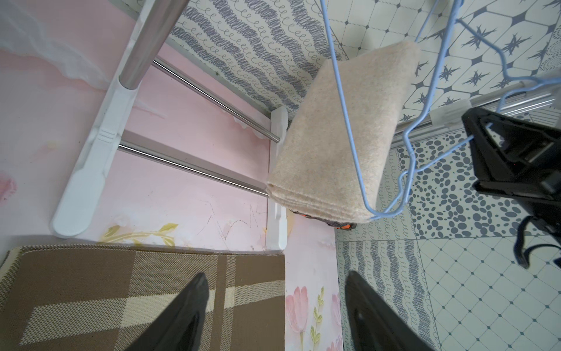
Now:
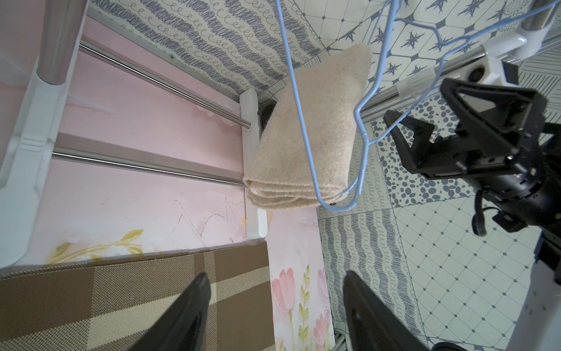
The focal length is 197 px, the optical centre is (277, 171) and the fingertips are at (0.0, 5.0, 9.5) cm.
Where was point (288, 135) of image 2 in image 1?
[315, 140]
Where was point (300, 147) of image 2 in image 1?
[327, 159]
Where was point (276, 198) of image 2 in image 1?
[299, 207]
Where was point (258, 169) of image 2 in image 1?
[281, 174]
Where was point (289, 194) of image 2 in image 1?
[312, 206]
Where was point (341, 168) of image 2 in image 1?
[372, 191]
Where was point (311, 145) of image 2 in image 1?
[341, 159]
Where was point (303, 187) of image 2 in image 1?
[329, 205]
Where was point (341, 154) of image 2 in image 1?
[373, 175]
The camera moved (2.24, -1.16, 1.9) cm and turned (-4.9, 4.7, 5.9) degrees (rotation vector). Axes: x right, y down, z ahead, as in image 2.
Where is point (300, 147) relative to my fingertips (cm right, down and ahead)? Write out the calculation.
Same point in image 1: (327, 159)
Lens distortion: small
With the camera's turn undone = (327, 159) rotated by (4.9, -4.7, -5.9) degrees = (308, 138)
Shift in y = 138 − 147 = -9 px, too small to triangulate
Estimated depth ≈ 29.6 cm
Right of the camera ≈ 3.5 cm
Down from the camera ≈ -3.3 cm
From the fingertips = (right, down, depth) − fingertips = (3.5, -3.3, 29.6) − (0.0, 5.0, 9.5) = (3.5, -8.3, 20.1) cm
Between the fingers? no
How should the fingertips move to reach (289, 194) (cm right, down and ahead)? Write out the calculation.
Same point in image 1: (312, 206)
Lens distortion: small
With the camera's turn undone = (312, 206) rotated by (4.9, -4.7, -5.9) degrees = (298, 186)
Shift in x = 298 − 289 = 9 px, too small to triangulate
Estimated depth ≈ 29.5 cm
Right of the camera ≈ 1.8 cm
Down from the camera ≈ 3.2 cm
From the fingertips = (right, down, depth) − fingertips = (1.8, 3.2, 29.5) − (0.0, 5.0, 9.5) = (1.8, -1.8, 20.0) cm
Between the fingers? no
